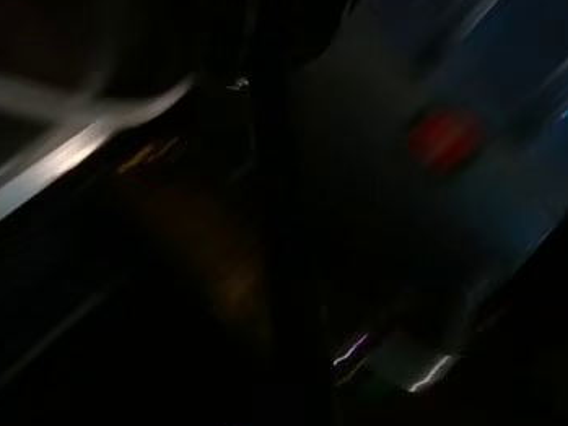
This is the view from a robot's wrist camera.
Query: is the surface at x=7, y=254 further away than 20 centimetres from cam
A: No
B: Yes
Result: B
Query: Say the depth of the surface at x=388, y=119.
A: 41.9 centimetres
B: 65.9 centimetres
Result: A
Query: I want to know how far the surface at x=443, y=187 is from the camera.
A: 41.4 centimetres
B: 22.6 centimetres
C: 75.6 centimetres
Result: A
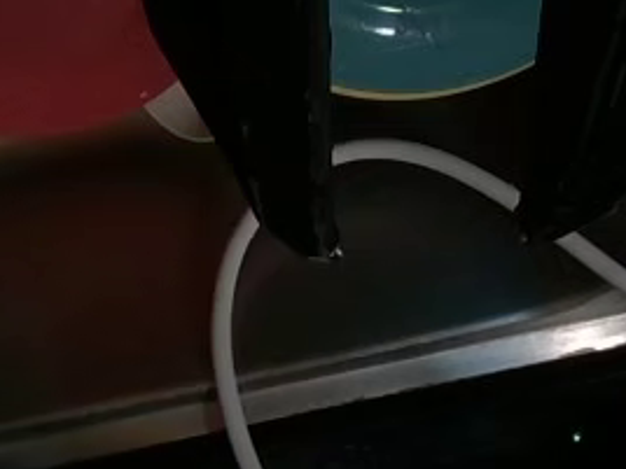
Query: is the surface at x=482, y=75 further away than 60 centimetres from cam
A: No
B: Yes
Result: A
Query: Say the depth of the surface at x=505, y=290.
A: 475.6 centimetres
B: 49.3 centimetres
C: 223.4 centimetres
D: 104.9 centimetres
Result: B
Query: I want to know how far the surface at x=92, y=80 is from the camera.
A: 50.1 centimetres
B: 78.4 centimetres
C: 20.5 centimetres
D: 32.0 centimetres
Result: A
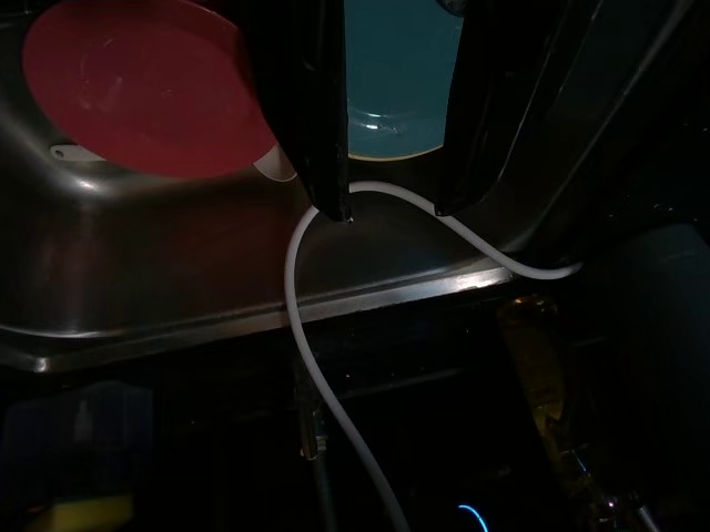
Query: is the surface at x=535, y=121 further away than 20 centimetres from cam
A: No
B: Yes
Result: A
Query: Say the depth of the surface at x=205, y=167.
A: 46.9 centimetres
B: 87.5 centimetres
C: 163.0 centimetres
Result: A
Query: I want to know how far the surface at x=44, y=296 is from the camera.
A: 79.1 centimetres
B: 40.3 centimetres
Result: B
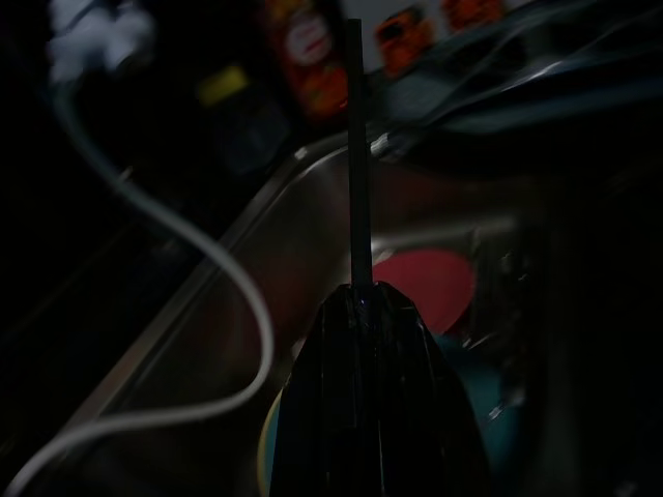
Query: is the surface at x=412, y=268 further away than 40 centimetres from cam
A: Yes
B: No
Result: A
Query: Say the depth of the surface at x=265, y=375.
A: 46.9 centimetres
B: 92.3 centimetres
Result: A
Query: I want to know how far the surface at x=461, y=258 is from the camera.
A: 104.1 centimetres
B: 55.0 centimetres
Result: B
